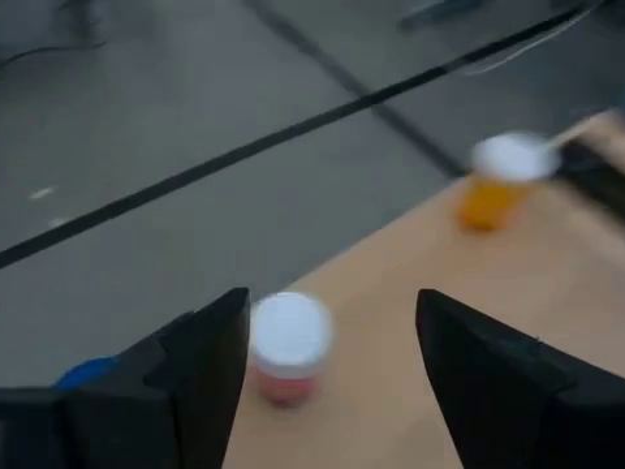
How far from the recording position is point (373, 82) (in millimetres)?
2101

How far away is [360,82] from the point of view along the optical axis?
209.6 centimetres

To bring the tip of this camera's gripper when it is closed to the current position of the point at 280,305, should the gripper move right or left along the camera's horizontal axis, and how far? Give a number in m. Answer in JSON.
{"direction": "left", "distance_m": 0.022}

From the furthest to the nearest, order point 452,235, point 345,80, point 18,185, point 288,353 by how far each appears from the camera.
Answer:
1. point 345,80
2. point 18,185
3. point 452,235
4. point 288,353

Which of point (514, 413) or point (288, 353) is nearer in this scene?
point (514, 413)

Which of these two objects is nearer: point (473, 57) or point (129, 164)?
point (129, 164)

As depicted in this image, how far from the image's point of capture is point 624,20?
260.0 centimetres

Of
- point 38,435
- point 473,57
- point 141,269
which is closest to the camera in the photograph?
point 38,435

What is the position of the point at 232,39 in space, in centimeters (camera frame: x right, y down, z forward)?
(-43.2, -104.8, 225.8)

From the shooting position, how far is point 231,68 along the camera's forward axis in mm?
2100

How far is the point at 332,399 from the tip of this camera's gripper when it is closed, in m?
0.16

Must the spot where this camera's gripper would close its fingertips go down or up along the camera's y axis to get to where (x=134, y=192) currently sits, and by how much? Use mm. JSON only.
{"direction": "up", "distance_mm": 183}

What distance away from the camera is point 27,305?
1309 mm

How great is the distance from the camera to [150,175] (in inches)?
65.23

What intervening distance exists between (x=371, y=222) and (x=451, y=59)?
1223mm

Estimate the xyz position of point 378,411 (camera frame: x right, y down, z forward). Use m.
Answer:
(0.039, 0.104, 0.247)

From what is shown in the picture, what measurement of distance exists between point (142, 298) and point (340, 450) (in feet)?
4.13

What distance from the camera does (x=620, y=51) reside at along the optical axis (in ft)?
7.85

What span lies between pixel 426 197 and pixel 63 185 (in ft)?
4.66

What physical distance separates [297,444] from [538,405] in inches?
7.85

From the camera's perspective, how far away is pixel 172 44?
86.22 inches

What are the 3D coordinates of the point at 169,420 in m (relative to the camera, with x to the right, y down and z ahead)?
(-0.019, 0.025, 0.056)

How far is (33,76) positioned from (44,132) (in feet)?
1.42

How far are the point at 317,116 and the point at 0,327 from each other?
4.741 ft

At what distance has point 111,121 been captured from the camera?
5.975ft

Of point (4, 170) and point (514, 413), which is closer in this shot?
point (514, 413)

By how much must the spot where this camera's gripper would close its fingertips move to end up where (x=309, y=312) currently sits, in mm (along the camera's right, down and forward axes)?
(-9, 17, 90)
